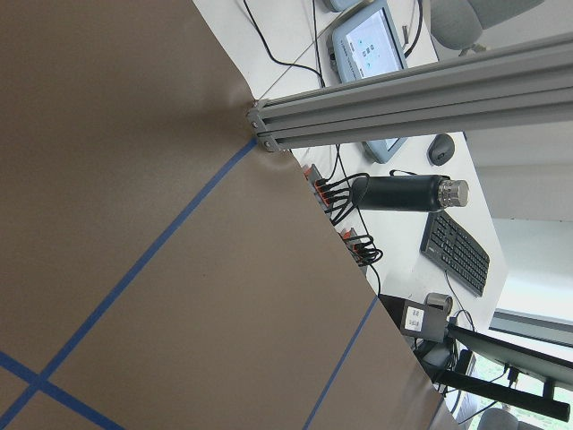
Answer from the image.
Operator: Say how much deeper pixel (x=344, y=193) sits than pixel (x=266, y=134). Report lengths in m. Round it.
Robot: 0.32
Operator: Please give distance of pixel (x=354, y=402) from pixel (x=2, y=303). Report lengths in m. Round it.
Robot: 0.60
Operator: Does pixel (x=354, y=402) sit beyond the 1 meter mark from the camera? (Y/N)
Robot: N
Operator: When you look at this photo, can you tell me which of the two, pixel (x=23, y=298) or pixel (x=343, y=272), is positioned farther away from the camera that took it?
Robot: pixel (x=343, y=272)
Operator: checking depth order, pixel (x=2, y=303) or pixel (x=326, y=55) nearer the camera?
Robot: pixel (x=2, y=303)
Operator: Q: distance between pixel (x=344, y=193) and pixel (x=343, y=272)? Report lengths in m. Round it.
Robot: 0.22
